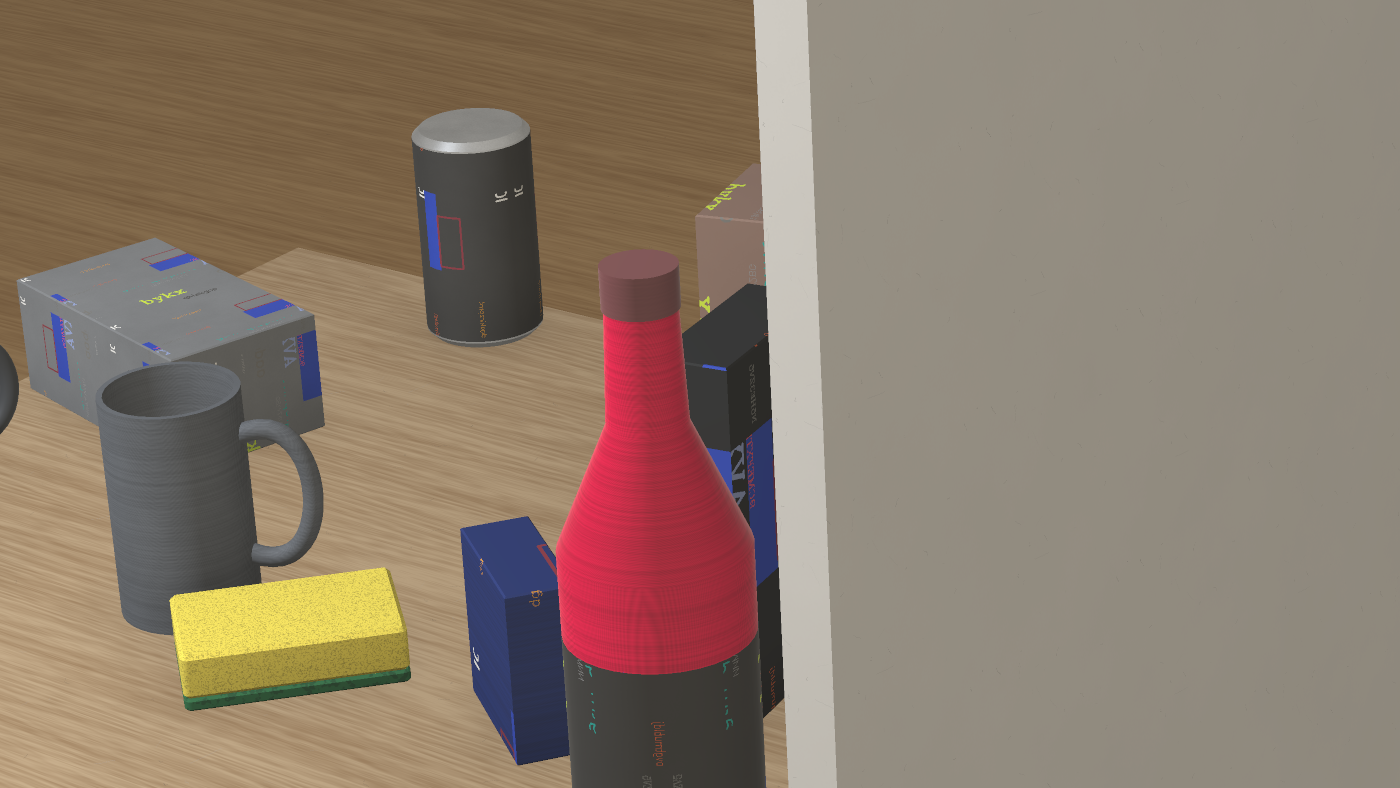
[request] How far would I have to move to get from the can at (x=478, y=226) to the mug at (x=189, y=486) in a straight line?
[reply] 0.36 m
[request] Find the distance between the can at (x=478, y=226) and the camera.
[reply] 2.05 m
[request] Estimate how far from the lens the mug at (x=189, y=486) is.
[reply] 1.75 m
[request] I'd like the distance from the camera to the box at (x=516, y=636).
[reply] 1.62 m
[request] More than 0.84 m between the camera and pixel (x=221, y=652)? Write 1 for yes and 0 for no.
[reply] 1
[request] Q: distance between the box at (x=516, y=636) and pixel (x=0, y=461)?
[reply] 0.47 m
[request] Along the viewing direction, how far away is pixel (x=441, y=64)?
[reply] 4.64 m
